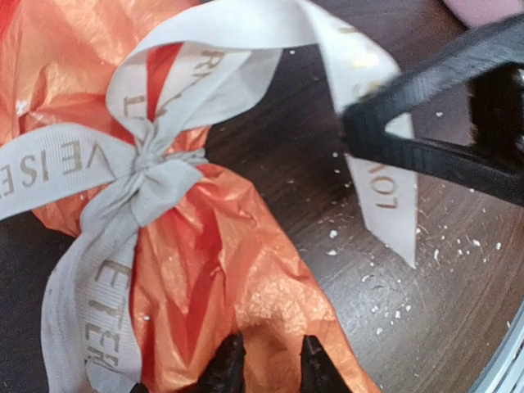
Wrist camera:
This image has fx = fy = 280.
<question>To narrow the gap between the pink vase at [476, 12] and the cream ribbon at [221, 74] by nudging only the cream ribbon at [221, 74], which side of the cream ribbon at [221, 74] do you touch, right or left, in the camera's view?</question>
<answer>left</answer>
<question>Is the pink vase at [476, 12]'s pixel column index in the image lower than the cream ribbon at [221, 74]'s?</question>
<answer>no</answer>
<question>Sweeping your gaze down the frame from its upper edge, which would you notice first, the pink vase at [476, 12] or the cream ribbon at [221, 74]?</question>
<answer>the pink vase</answer>
<question>If a depth image from this camera shows near things brighter, would the pink vase at [476, 12] appear darker than the cream ribbon at [221, 74]?</question>
<answer>yes</answer>
<question>Does the pink vase at [476, 12] fail to be farther from the camera than the cream ribbon at [221, 74]?</question>
<answer>no</answer>
<question>Scanning the photo from top to bottom, which of the pink vase at [476, 12] or the cream ribbon at [221, 74] would you reach last?</question>
<answer>the cream ribbon</answer>
